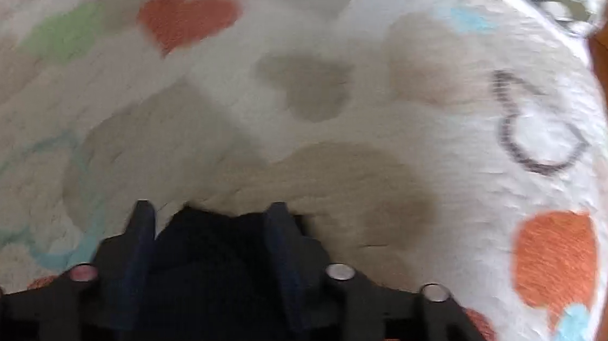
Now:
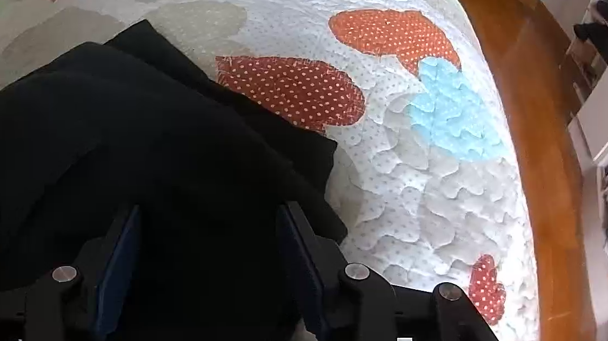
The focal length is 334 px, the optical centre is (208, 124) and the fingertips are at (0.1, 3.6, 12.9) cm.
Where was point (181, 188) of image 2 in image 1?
out of view
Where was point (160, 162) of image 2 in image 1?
out of view
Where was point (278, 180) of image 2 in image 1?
out of view
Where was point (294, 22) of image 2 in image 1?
[477, 245]
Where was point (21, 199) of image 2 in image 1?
out of view
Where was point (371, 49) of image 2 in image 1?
[534, 299]
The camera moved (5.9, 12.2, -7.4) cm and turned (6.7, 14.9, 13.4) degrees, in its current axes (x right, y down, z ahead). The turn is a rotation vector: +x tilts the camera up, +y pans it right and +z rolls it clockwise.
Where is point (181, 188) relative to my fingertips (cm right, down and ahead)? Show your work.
In image 1: out of view, so can't triangulate
Depth by eye ~ 11.8 cm
Right of the camera = (x - centre x) * depth / focal length = (181 - 208) * 11.8 / 334 = -1.0 cm
Down from the camera = (y - centre y) * depth / focal length = (188 - 124) * 11.8 / 334 = 2.3 cm
Offset = (right, down, depth) - fingertips = (-1.0, 2.3, 11.8) - (0.1, 3.6, 12.9) = (-1.1, -1.3, -1.1) cm
Is that point where the fingertips would close? maybe
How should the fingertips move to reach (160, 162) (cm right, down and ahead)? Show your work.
In image 1: out of view, so can't triangulate
Depth by eye ~ 12.1 cm
Right of the camera = (x - centre x) * depth / focal length = (160 - 208) * 12.1 / 334 = -1.7 cm
Down from the camera = (y - centre y) * depth / focal length = (162 - 124) * 12.1 / 334 = 1.4 cm
Offset = (right, down, depth) - fingertips = (-1.7, 1.4, 12.1) - (0.1, 3.6, 12.9) = (-1.8, -2.2, -0.8) cm
Is that point where the fingertips would close? no
